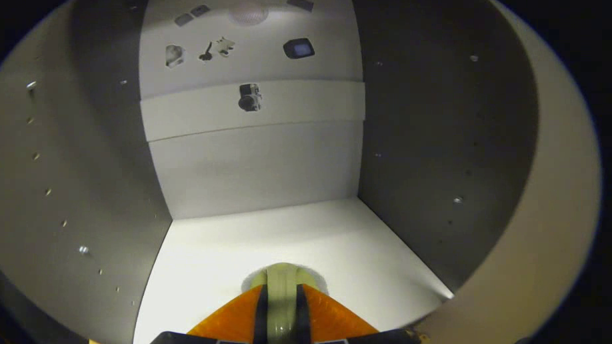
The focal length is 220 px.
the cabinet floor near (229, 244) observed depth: 27.0 centimeters
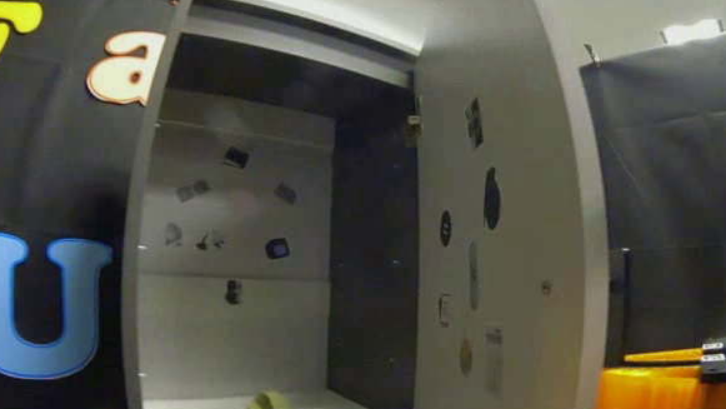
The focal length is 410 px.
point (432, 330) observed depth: 45.4 centimeters
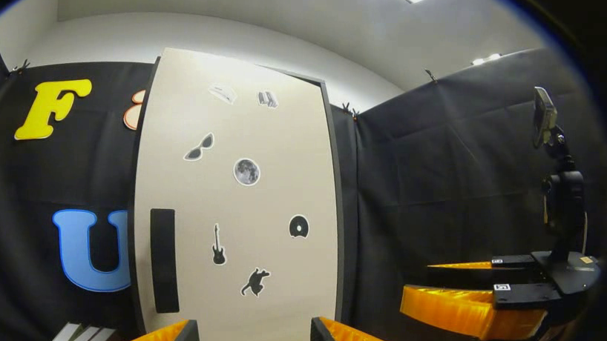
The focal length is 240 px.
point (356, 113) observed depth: 163.3 centimeters
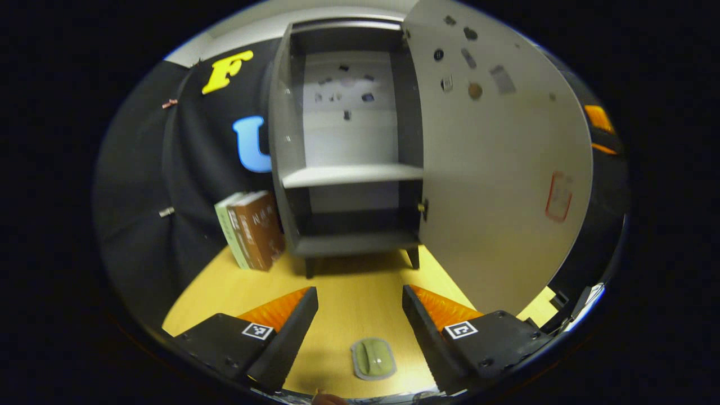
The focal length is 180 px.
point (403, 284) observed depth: 44.8 centimeters
